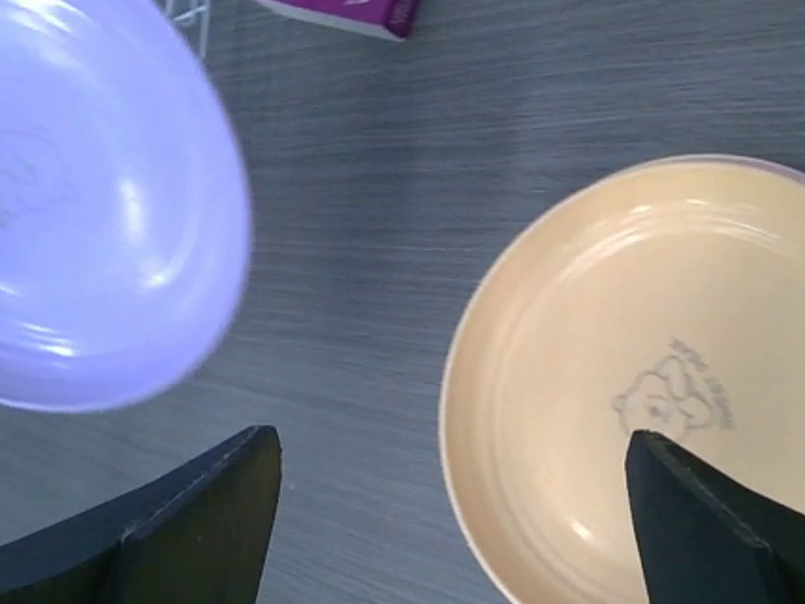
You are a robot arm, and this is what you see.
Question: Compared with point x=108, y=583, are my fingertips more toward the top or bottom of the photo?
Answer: Top.

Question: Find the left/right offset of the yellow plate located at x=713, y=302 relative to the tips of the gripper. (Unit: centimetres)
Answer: Right: 10.6 cm.

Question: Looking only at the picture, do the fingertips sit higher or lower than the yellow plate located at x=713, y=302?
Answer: Lower.

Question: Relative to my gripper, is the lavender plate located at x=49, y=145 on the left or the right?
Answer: Left.

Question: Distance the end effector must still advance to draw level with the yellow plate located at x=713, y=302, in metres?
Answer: About 0.131 m.

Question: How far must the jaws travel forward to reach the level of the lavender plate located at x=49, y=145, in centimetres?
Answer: About 14.7 cm.

